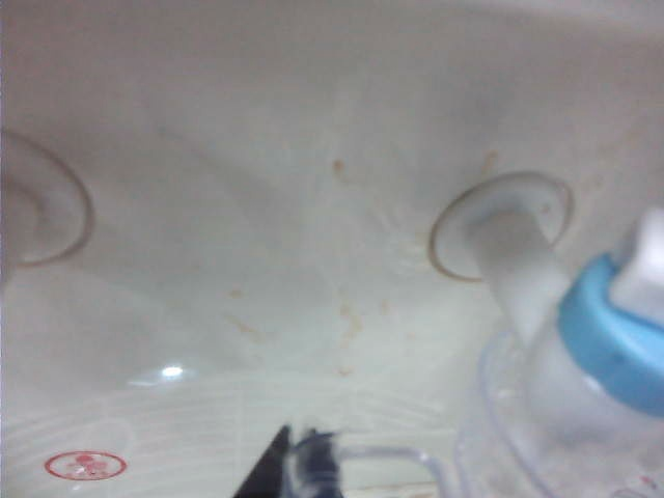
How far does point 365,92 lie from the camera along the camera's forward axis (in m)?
0.081

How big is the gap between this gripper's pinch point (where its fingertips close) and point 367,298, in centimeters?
3.9

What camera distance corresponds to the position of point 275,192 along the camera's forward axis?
9.3 centimetres

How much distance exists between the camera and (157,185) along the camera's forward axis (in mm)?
88

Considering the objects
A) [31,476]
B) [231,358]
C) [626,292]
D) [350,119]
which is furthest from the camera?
[31,476]

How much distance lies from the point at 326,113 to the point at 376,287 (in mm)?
50

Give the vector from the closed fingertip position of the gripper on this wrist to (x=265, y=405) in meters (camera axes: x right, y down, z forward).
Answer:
(-0.015, 0.012, 0.056)

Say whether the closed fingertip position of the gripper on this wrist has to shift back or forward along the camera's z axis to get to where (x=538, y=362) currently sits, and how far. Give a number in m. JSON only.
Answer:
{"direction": "back", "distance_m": 0.019}

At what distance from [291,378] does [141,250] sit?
64 mm

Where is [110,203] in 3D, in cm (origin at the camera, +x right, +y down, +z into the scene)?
(-4.3, -0.9, 8.9)

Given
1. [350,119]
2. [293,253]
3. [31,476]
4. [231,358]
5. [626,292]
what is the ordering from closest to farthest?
[626,292], [350,119], [293,253], [231,358], [31,476]

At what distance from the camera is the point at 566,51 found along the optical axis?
0.081 m

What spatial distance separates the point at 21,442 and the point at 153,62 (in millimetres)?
135

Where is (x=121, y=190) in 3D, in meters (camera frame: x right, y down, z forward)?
(-0.041, -0.011, 0.088)

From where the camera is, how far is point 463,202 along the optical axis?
10.1cm

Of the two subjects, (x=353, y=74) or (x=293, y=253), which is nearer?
(x=353, y=74)

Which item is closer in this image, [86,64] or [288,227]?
[86,64]

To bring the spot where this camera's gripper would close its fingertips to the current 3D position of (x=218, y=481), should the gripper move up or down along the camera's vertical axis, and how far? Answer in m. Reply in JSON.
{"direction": "down", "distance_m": 0.055}

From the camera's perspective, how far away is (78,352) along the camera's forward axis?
119mm

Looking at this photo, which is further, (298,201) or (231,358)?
(231,358)

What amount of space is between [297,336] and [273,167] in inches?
2.17

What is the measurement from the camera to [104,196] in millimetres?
88

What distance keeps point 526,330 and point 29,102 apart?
9.2cm

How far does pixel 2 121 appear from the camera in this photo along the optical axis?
0.250 feet

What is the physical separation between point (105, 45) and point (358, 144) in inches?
1.71

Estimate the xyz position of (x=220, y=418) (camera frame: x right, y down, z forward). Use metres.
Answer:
(-0.039, 0.054, 0.153)

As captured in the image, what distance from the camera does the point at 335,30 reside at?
0.074 meters
